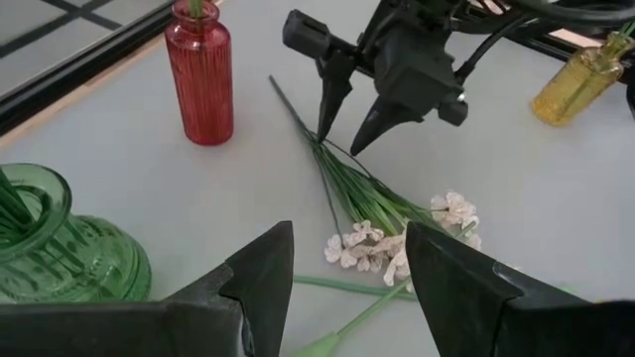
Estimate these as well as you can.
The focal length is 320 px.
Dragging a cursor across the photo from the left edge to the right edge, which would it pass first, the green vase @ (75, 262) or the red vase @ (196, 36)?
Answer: The green vase
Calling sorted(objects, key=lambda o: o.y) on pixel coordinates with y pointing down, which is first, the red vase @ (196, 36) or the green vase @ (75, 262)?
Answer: The red vase
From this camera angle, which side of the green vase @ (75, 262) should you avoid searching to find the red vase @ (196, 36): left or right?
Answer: Left
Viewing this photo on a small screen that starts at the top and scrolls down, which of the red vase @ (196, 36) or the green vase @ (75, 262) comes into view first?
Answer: The red vase
